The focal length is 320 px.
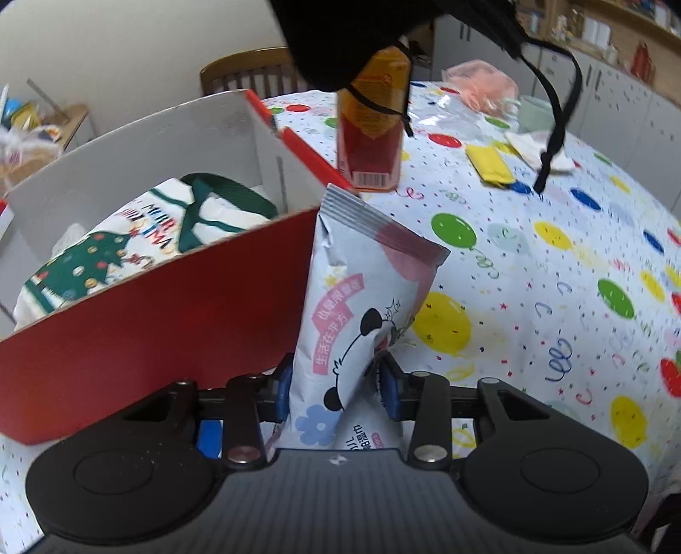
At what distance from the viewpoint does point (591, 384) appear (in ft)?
0.54

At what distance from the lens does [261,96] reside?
3.464 ft

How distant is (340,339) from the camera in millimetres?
101

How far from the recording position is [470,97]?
48.3cm

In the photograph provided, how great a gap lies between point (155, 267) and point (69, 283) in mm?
82

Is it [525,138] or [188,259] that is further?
[525,138]

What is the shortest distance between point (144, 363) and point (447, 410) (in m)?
0.12

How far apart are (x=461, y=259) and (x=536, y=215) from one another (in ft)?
0.44

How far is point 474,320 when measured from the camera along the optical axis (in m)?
0.20

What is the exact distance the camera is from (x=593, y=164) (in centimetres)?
40.2

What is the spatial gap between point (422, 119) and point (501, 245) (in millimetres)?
288

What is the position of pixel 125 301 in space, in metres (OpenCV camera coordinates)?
(-0.076, 0.006, 0.095)

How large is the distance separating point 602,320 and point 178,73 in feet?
4.14

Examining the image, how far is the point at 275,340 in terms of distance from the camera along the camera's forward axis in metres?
0.15

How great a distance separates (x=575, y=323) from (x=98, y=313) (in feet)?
0.97

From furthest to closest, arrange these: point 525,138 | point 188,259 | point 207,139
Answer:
point 525,138 → point 207,139 → point 188,259

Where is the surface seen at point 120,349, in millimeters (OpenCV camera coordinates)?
(-89, 27, 107)

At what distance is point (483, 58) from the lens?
5.695ft

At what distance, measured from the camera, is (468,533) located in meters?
0.04

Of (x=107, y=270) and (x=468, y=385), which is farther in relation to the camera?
(x=468, y=385)

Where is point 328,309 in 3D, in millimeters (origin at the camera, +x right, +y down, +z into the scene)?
(-3, 8, 100)

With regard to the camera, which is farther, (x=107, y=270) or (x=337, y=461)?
(x=107, y=270)

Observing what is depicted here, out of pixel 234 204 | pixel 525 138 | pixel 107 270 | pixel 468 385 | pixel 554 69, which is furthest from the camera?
pixel 554 69
